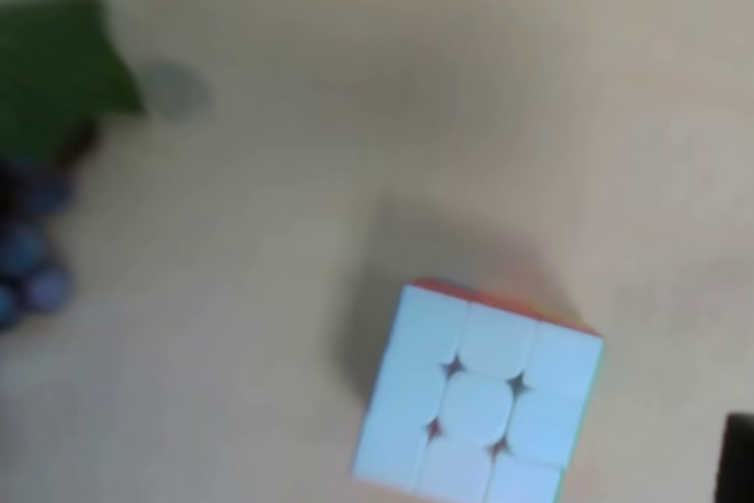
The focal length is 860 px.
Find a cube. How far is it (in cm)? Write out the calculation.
Location: (486, 379)
Opposite edges: (379, 375), (577, 432)
Apparent size = sqrt((577 - 379)**2 + (432 - 375)**2) = 206 px
Physical size ~ 5.2 cm
Distance = focal length * physical size / apparent size = 860 * 5.2 / 206 = 21.7 cm
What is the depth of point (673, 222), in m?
0.26
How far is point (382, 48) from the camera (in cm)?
26.0
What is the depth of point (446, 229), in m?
0.26
